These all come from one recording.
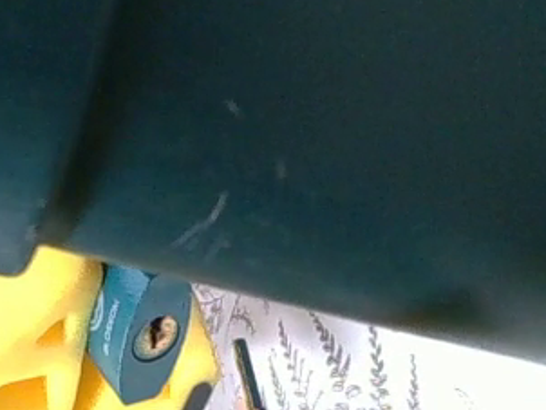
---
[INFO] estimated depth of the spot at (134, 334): 11 cm
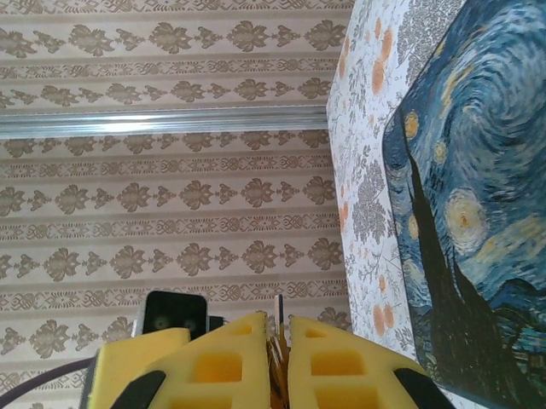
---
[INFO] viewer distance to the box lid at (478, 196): 11 cm
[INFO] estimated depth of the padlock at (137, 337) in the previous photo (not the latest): 11 cm
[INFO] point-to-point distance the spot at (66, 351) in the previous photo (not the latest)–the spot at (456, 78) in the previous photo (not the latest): 9 cm
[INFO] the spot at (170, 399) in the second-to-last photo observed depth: 14 cm
